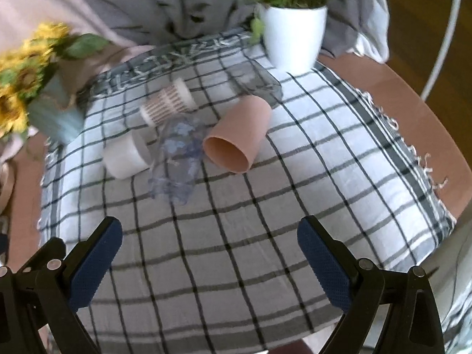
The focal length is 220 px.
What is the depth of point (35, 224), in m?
0.352
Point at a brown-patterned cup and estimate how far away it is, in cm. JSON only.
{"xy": [169, 102], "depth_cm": 36.7}
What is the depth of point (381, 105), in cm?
33.5
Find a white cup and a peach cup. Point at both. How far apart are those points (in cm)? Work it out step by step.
White cup: pixel (125, 157), depth ≈ 31.6 cm
Peach cup: pixel (236, 132), depth ≈ 28.0 cm
Difference across the image ≈ 16.5 cm
Depth difference = 31.6 - 28.0 = 3.6 cm
Distance = sqrt(difference across the image^2 + depth difference^2) = sqrt(16.5^2 + 3.6^2) = 16.9 cm
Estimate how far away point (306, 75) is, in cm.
40.9
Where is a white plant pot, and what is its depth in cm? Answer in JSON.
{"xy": [293, 36], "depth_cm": 33.8}
